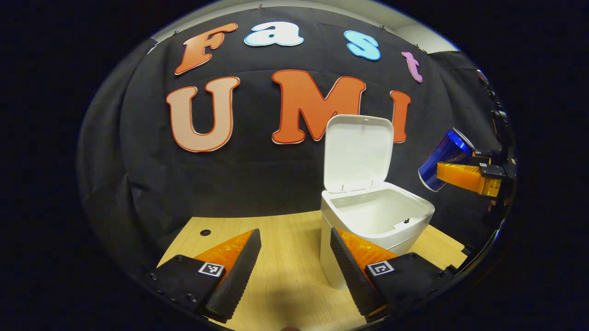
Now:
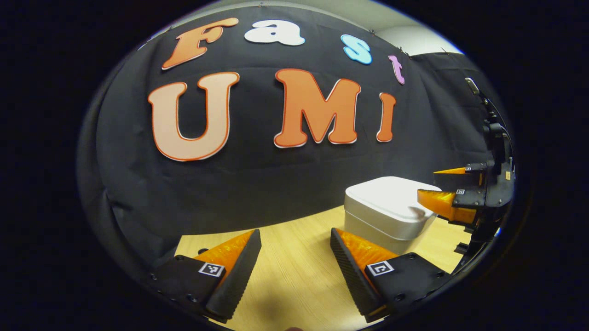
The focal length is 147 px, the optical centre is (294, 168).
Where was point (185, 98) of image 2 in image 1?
[196, 100]
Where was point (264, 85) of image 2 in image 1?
[262, 87]
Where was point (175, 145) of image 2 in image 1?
[188, 138]
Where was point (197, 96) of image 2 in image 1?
[205, 98]
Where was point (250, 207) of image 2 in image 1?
[251, 195]
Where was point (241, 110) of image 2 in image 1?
[243, 110]
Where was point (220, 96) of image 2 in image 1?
[224, 98]
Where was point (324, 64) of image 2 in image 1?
[324, 62]
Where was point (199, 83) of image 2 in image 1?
[207, 87]
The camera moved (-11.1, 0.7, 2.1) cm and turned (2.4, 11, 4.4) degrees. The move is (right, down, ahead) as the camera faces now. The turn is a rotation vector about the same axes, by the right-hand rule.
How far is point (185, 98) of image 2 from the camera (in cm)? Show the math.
Match in image 1: (196, 100)
Lens distortion: too large to triangulate
Depth by eye ≈ 29.4 cm
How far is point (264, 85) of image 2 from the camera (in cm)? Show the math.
Match in image 1: (262, 87)
Lens distortion: too large to triangulate
Depth by eye ≈ 36.8 cm
